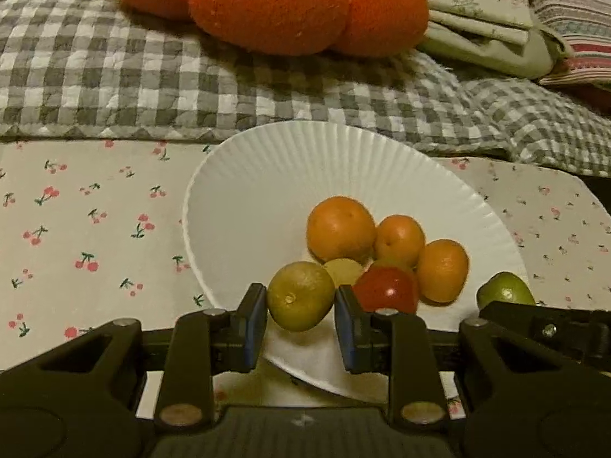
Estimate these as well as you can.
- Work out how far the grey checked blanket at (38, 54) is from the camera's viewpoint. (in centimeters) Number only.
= 26.3
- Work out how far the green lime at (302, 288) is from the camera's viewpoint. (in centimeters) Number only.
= 14.9
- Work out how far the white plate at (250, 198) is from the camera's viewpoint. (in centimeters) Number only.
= 24.6
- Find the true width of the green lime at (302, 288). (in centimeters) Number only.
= 2.7
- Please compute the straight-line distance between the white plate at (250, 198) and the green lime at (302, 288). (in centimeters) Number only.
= 10.7
